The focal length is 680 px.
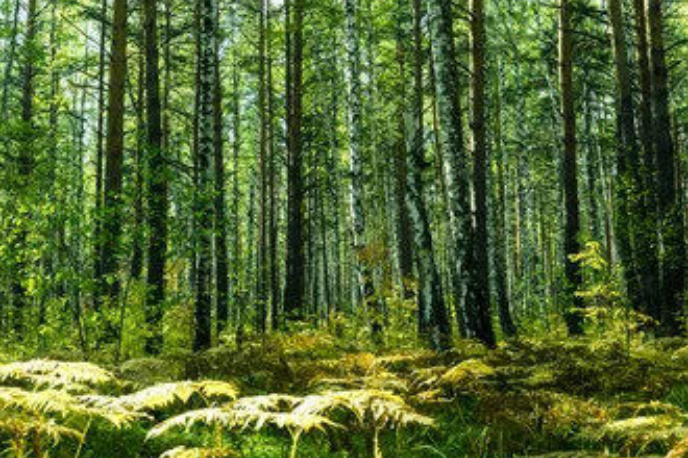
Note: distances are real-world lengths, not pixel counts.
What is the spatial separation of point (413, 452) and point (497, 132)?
68.2ft

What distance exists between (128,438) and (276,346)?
2525mm

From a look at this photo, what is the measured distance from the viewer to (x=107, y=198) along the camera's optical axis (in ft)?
32.3

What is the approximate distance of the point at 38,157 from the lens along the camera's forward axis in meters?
10.9

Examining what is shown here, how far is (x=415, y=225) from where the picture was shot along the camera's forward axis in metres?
9.97

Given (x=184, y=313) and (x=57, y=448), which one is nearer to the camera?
(x=57, y=448)

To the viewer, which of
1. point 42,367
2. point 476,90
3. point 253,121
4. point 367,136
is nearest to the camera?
point 42,367

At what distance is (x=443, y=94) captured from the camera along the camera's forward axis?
963 cm

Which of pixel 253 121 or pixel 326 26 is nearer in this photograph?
pixel 326 26

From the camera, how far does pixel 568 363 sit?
7247 millimetres

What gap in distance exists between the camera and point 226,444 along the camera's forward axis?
18.5 feet

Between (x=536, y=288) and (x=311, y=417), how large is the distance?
27846 millimetres

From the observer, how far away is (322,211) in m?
25.1

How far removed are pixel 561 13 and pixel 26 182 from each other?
10.3 meters

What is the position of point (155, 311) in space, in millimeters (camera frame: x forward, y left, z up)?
(11230, 3175, -1385)

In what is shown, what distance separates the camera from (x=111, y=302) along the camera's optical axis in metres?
12.3

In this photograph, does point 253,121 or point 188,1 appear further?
point 253,121

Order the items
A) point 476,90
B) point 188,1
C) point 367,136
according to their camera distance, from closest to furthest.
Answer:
point 476,90
point 188,1
point 367,136

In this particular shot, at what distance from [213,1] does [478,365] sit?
7.64 metres

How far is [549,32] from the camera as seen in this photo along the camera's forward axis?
24.4 meters

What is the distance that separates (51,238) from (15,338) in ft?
10.0

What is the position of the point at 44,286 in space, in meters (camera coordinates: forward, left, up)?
(9.40, 4.32, -0.85)

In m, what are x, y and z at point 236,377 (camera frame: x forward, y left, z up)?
(7.10, 1.13, -1.53)
